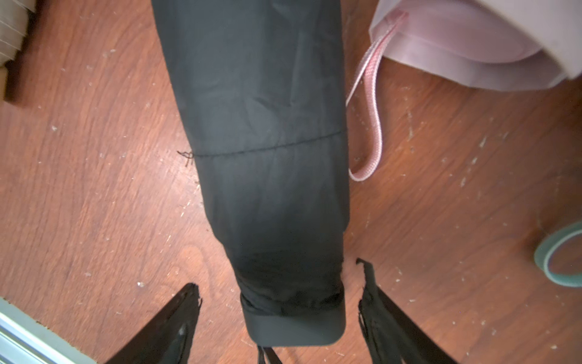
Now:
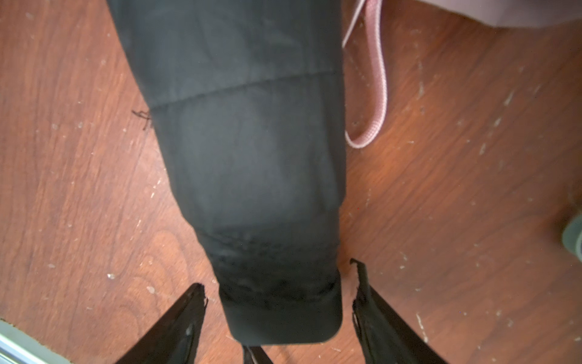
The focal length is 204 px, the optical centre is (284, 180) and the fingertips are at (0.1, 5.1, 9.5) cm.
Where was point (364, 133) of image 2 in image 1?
[364, 168]
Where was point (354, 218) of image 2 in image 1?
[356, 237]
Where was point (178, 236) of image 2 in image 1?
[202, 249]
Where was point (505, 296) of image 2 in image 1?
[488, 308]
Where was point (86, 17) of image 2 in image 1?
[136, 70]
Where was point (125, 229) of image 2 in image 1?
[156, 243]
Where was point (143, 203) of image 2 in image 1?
[174, 221]
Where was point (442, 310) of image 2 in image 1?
[433, 319]
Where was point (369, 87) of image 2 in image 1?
[368, 131]
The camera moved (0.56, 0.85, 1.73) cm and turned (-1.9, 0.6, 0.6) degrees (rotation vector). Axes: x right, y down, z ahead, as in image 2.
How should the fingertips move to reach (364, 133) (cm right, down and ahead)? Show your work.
Match in image 1: (364, 168)
Lens distortion: small
With the camera's turn undone = (364, 168) rotated by (1.9, -0.6, -0.6) degrees = (362, 160)
Parallax in y = 160 − 133 = 27 px
Pixels from centre = 160 − 180 = -20 px
Depth = (focal length × move down − pixels from centre × move ahead) ÷ parallax = (204 × 0.85 − (-20) × 1.73) ÷ 27 = (173.4 − (-34.6)) ÷ 27 = 208 ÷ 27 = 7.7 cm
Right of the camera ≈ 3.1 cm
Down from the camera ≈ -1.6 cm
From the fingertips = (right, down, depth) − fingertips = (3.1, -1.6, 7.7) − (0.1, 5.1, 9.5) = (3.0, -6.7, -1.8) cm
Would the fingertips close on that exact spot? no
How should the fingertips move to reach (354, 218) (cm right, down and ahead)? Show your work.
Match in image 1: (356, 237)
Lens distortion: small, but non-square pixels can throw off triangulation
Depth by eye ≈ 9.6 cm
Right of the camera = (x − centre x) × depth ÷ focal length = (354 − 284) × 9.6 ÷ 204 = 3.3 cm
Down from the camera = (y − centre y) × depth ÷ focal length = (218 − 180) × 9.6 ÷ 204 = 1.8 cm
From the fingertips = (right, down, depth) − fingertips = (3.3, 1.8, 9.6) − (0.1, 5.1, 9.5) = (3.2, -3.3, 0.1) cm
Would the fingertips close on that exact spot? no
